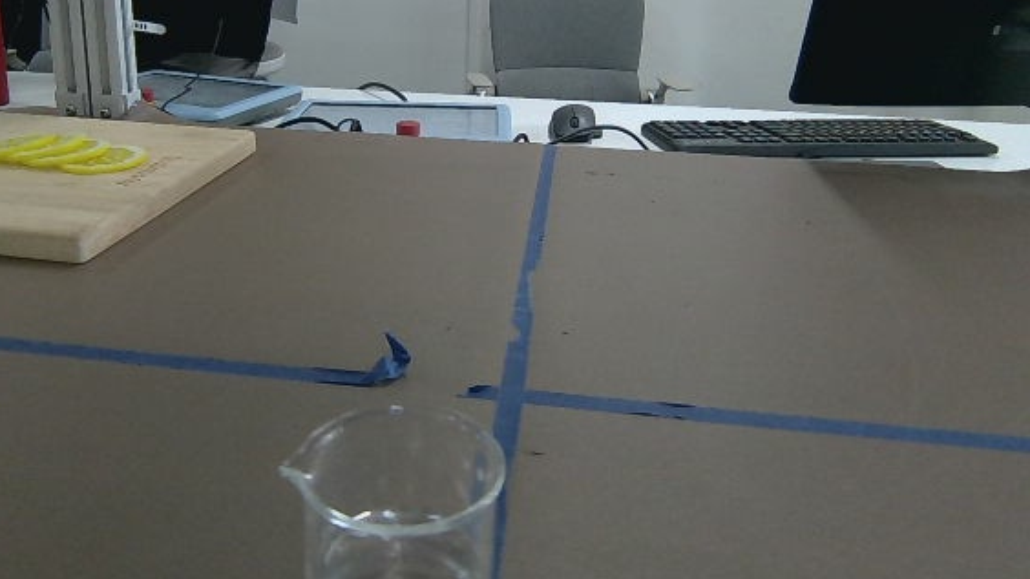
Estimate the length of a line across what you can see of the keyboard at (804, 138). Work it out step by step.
Actual size ≈ 44.6 cm
Endpoints: (645, 138), (977, 138)
Size in the image = 977 − 645 = 332 px
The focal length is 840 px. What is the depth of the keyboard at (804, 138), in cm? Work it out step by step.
Distance = focal length × actual size ÷ size in the image = 840 × 44.6 ÷ 332 = 112.8 cm
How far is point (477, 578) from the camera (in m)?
0.222
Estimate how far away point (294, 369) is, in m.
0.357
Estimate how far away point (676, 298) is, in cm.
43.4
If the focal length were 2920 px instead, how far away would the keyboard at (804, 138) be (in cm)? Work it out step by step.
Distance = focal length × actual size ÷ size in the image = 2920 × 44.6 ÷ 332 = 392.3 cm
